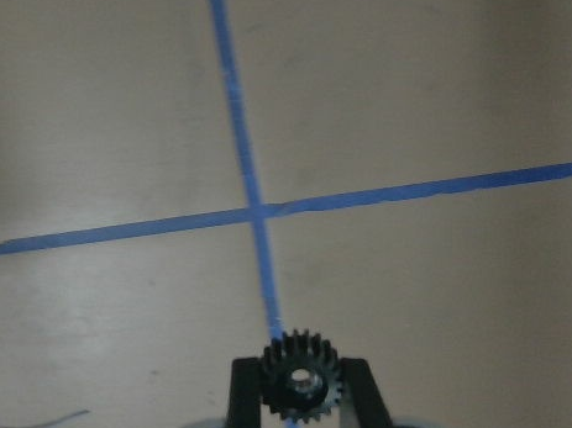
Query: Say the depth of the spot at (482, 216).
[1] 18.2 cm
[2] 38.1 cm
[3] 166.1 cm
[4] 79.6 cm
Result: 2
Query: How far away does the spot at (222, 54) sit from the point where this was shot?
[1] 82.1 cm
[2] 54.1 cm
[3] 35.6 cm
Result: 3
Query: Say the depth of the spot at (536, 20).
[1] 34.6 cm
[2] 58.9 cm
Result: 1
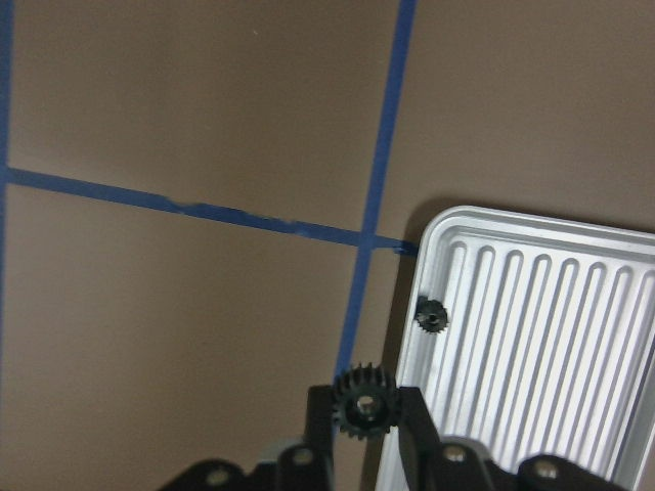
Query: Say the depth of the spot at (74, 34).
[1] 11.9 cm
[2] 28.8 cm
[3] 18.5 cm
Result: 2
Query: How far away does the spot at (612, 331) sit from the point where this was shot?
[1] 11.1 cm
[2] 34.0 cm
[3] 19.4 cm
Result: 2
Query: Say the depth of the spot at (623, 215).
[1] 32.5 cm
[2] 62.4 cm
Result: 1
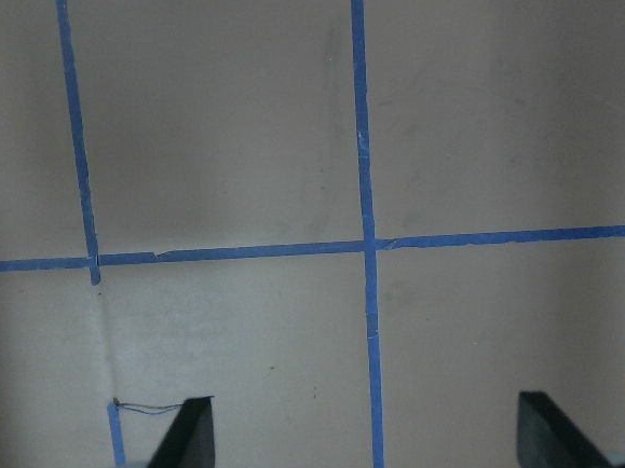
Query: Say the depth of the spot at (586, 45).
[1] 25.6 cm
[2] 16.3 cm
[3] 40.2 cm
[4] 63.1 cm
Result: 3
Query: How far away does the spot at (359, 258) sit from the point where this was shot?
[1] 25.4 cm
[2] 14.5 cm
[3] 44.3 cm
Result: 3
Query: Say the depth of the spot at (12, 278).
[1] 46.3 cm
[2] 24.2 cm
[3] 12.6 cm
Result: 1
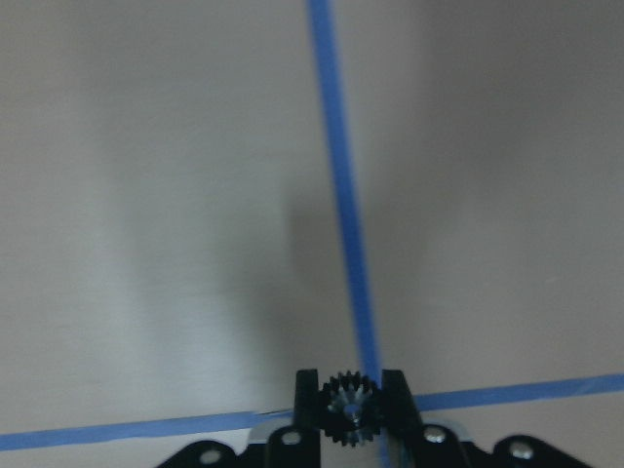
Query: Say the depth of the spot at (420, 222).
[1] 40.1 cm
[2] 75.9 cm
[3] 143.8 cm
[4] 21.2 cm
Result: 4
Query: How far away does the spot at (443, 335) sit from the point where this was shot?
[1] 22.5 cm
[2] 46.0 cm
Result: 1
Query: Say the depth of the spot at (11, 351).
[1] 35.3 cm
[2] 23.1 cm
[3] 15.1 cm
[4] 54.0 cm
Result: 2
